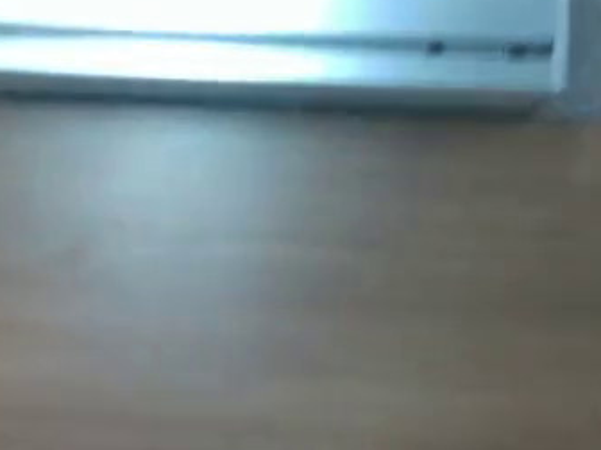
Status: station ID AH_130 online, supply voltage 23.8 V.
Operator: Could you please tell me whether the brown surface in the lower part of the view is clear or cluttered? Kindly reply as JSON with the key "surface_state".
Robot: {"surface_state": "clear"}
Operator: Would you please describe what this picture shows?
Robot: A blurry close view of a brownish surface with a shiny, silvery metal-looking structure running along the top edge and a couple of small dark spots on it.
Operator: Is the brown wood-grain tabletop at pixel (326, 316) out past 70 cm from the camera?
Robot: No.
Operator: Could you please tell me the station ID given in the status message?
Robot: AH_130
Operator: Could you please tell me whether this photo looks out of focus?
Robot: Yes, the photo looks out of focus.
